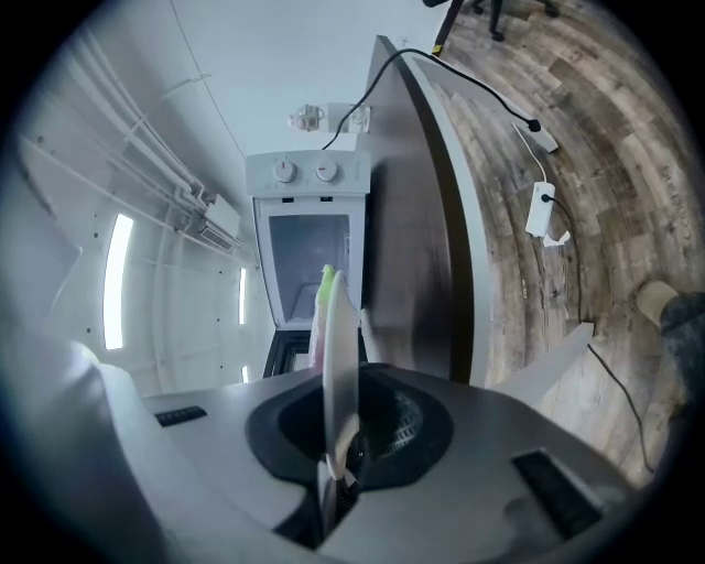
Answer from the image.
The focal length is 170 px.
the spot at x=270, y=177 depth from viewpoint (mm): 259
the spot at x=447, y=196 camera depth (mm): 124
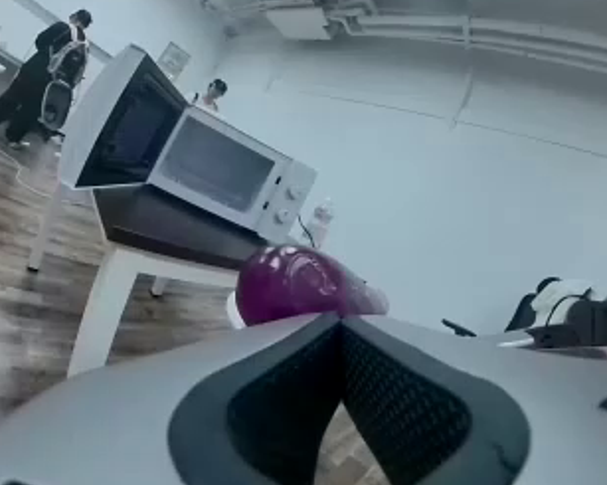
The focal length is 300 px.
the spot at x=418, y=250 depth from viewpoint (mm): 2242
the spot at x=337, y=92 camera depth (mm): 2947
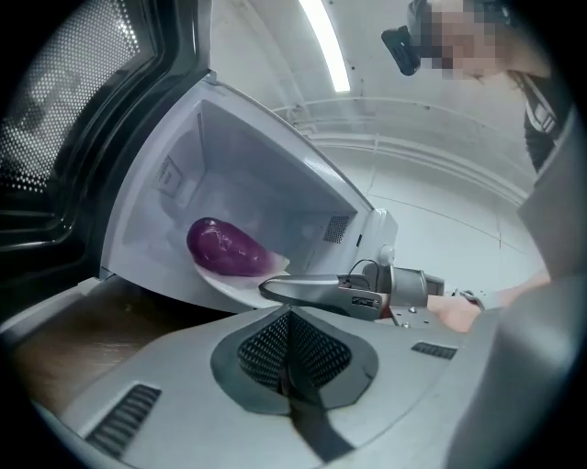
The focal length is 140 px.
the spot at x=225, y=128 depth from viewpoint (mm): 142
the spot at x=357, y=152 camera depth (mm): 2254
